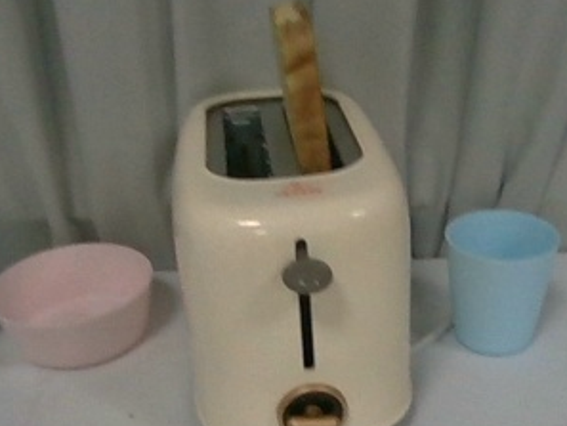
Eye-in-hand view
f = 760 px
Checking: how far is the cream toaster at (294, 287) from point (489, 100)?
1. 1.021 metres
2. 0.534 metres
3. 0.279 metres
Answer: 3
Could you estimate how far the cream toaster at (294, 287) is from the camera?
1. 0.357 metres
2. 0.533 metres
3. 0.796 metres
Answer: 1
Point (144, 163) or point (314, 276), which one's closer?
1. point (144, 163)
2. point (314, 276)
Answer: 2
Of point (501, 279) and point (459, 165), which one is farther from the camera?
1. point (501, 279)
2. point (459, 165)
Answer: 2
